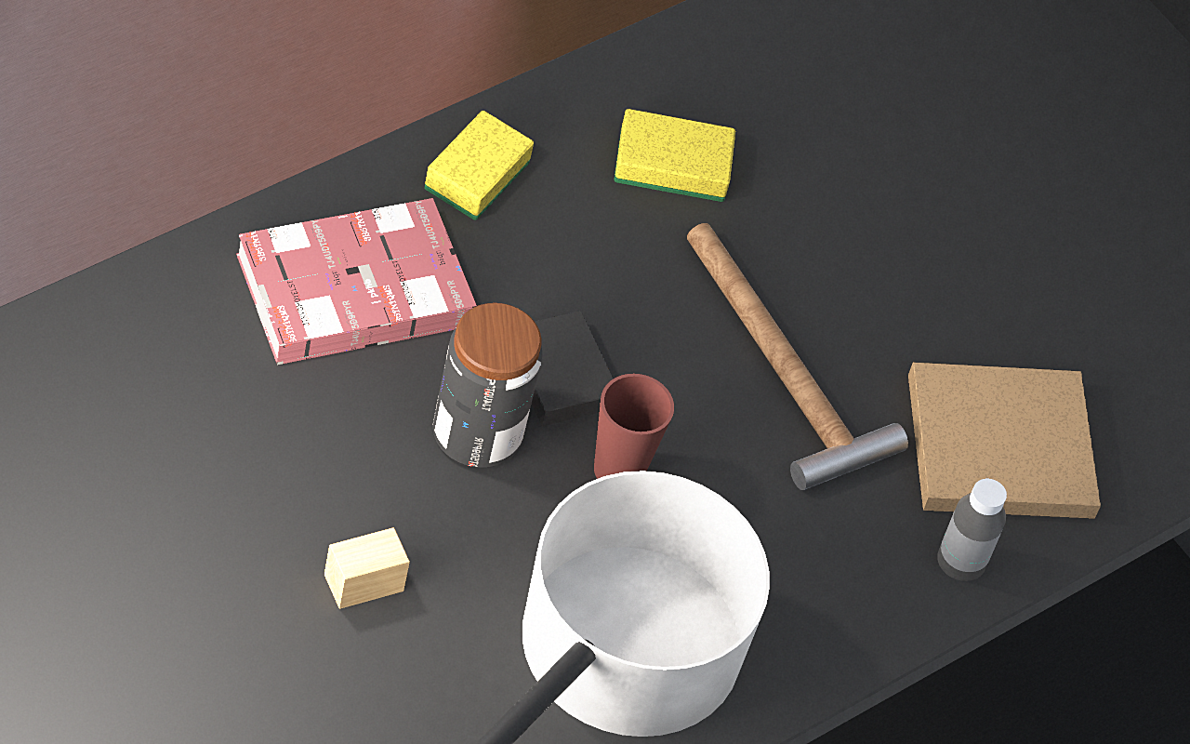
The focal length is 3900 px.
1. What is the direct line distance between the hammer @ <795, 377> and the cup @ <630, 423>? In meters, please.
0.18
2. Please compute the straight-line distance between pixel <1014, 553> and the sponge @ <479, 165>. In meters, please.
0.62
3. Give an estimate of the distance between pixel <354, 347> and the pot @ <639, 606>. In meters, please.
0.36
4. How far from the camera would you say pixel <410, 489> is? In meters, please.
3.46
5. How far away does the sponge @ <479, 165> sit from the point where this was shot? In meters, please.
3.64
6. From pixel <305, 284>, how far is pixel <589, 7>? In meters, please.
1.18
